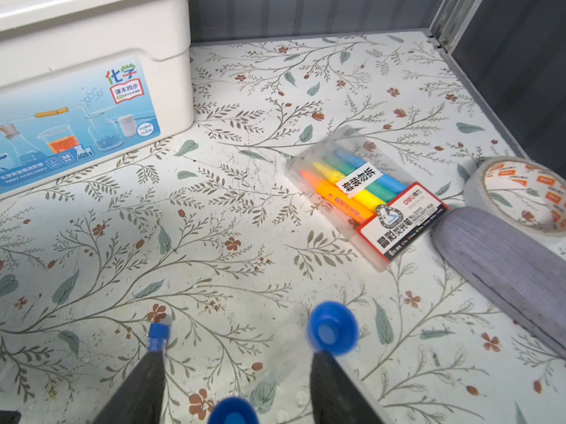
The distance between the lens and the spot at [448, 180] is 35.8 cm.
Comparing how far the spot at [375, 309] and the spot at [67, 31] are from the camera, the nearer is the spot at [67, 31].
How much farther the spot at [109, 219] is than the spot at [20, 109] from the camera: 6.8 cm.
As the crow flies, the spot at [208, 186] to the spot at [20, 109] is 18.2 cm.
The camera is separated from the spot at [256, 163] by 34.3 cm.
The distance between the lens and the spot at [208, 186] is 32.0 cm.
